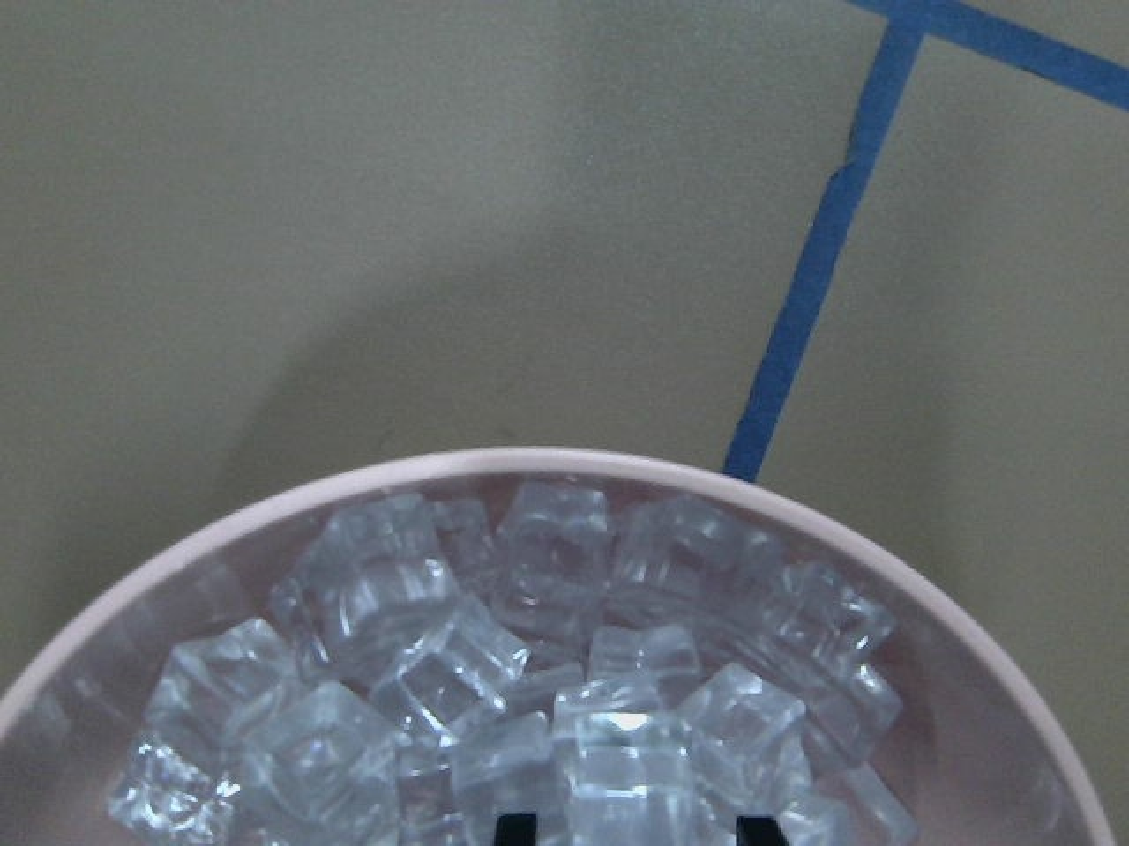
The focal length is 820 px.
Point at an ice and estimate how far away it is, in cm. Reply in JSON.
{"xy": [503, 771], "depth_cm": 16.1}
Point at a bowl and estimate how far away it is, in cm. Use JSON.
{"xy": [978, 758], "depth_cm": 15.5}
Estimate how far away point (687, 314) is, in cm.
21.6
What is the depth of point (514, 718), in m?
0.168
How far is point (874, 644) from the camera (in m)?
0.151
